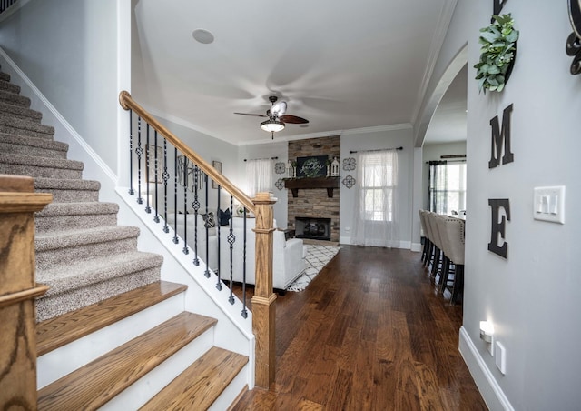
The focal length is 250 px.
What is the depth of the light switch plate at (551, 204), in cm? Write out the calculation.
Opposite edges: (550, 186), (550, 222)
Real size ≈ 13.5 cm
Size in pixels = 222 − 186 = 36 px
Depth = focal length × real size / size in pixels = 250 × 13.5 / 36 = 93.8 cm
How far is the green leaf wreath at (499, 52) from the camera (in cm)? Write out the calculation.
Opposite edges: (503, 13), (489, 91)
Real size ≈ 39.3 cm
Size in pixels = √((503 − 489)² + (91 − 13)²) = 79 px
Depth = focal length × real size / size in pixels = 250 × 39.3 / 79 = 124.4 cm
